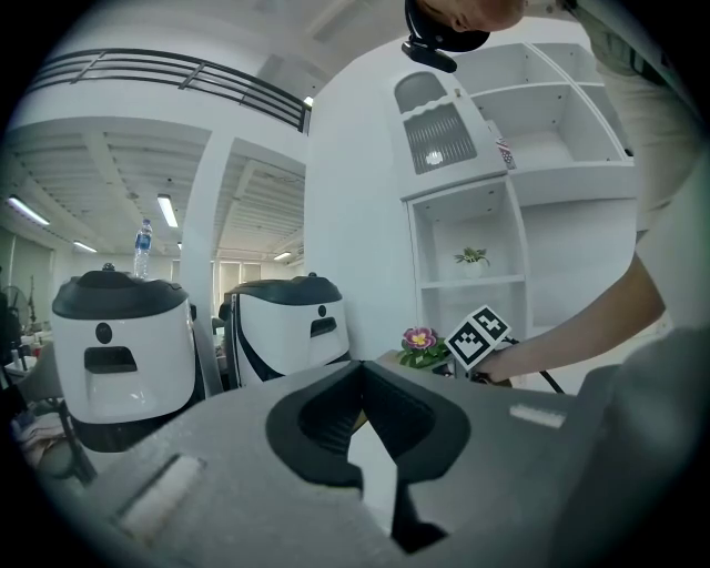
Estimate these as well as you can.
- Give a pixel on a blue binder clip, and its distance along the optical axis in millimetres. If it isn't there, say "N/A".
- N/A
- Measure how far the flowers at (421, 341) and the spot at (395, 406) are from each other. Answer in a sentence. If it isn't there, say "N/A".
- The estimated distance from the spot at (395, 406) to the flowers at (421, 341) is 304 mm.
